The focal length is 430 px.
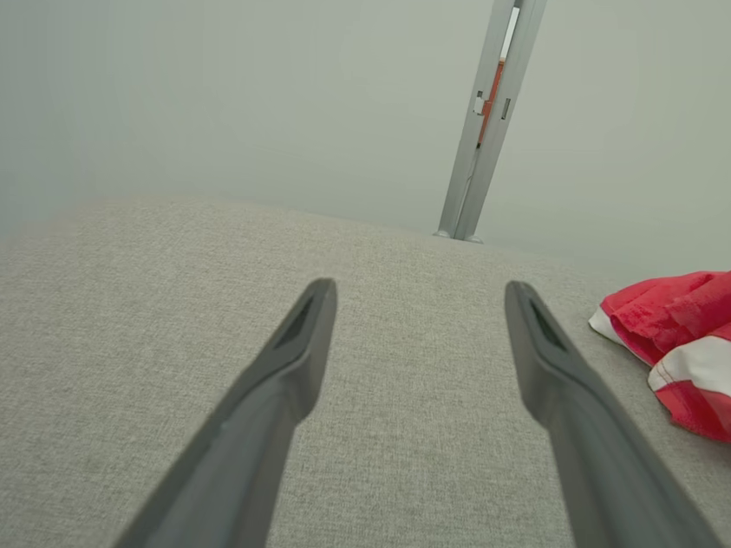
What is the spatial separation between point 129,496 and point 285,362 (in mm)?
168

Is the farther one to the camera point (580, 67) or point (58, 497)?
point (580, 67)

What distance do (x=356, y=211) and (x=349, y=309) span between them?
50.5 centimetres

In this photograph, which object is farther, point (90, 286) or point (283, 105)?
point (283, 105)

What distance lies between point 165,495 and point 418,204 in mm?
763

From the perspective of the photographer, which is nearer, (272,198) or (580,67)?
(580,67)

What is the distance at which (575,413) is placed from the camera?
0.219 feet

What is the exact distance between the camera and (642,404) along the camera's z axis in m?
0.272

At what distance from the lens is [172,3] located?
2.163 ft

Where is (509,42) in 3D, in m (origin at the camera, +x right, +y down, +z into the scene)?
(0.231, -0.372, 0.655)

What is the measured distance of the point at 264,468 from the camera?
0.067 m

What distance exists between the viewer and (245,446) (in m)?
0.067

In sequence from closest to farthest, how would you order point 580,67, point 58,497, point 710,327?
point 58,497, point 710,327, point 580,67

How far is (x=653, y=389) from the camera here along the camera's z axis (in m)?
0.282

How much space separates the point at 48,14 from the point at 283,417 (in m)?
0.875

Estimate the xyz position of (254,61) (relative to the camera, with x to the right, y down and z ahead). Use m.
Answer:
(-0.176, -0.342, 0.693)

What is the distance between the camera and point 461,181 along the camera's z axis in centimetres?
77.0

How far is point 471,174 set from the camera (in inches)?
30.03

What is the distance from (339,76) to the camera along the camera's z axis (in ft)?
2.281

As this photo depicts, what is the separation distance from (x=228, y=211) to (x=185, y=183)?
39.0 cm

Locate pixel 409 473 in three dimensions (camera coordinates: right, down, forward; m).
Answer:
(0.023, 0.103, 0.215)

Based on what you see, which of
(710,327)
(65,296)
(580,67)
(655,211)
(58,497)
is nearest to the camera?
(58,497)

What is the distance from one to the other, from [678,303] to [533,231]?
0.564 meters
